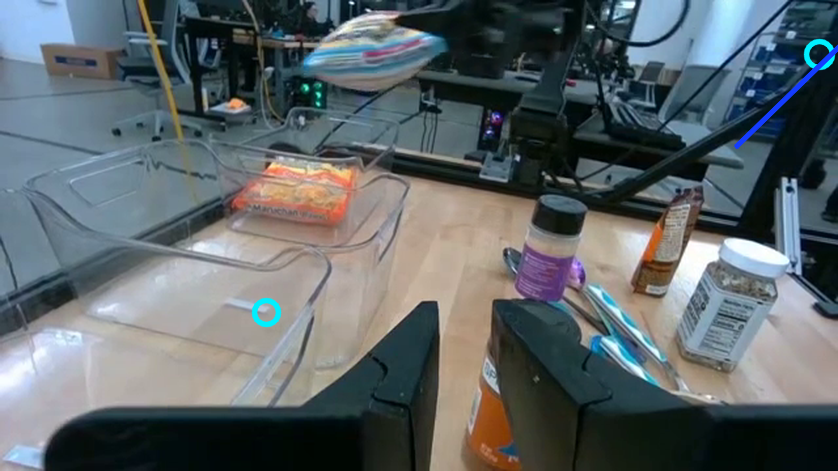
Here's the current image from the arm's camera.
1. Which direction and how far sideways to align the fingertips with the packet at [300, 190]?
left by 14.0 cm
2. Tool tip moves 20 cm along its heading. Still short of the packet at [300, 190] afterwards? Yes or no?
yes
